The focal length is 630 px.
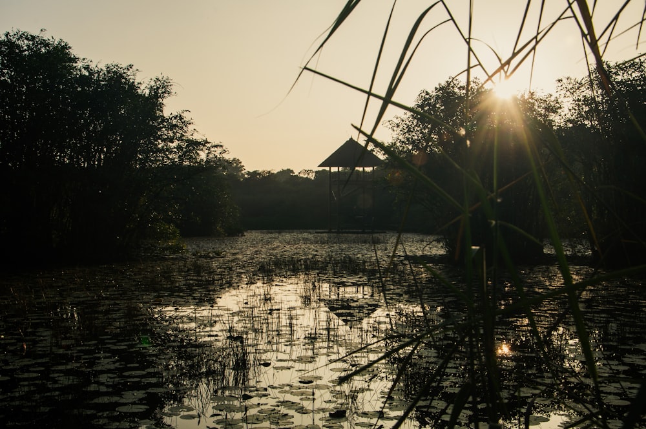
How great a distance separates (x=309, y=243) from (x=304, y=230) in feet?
52.5

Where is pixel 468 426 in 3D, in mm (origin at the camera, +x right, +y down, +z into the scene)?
(853, 1248, 3693)

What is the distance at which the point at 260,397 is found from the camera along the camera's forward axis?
166 inches

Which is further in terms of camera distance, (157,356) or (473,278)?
(473,278)

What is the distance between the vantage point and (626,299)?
8656 mm

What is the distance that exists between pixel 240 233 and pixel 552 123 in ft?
82.5

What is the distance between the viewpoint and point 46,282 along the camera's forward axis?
36.3 feet

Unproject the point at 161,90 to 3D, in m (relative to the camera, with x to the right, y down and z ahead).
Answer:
(-4.10, -3.17, 16.00)

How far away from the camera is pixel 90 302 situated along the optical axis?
8.77m

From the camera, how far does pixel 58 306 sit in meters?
8.30

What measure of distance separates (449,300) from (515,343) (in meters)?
3.07

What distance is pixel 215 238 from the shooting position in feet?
107

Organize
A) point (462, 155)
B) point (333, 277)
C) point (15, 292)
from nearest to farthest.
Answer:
1. point (462, 155)
2. point (15, 292)
3. point (333, 277)

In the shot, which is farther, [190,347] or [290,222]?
[290,222]

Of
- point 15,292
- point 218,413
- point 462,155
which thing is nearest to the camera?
point 462,155

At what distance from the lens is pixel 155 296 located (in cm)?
938

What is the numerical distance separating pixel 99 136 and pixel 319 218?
32.2 meters

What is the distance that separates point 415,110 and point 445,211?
496 inches

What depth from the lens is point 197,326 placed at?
6.87m

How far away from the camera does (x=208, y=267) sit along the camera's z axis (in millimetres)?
14414

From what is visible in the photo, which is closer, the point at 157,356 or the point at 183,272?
the point at 157,356

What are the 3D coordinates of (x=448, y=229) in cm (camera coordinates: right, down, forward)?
(274, 32, 1372)

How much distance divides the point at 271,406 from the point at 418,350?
6.45 ft
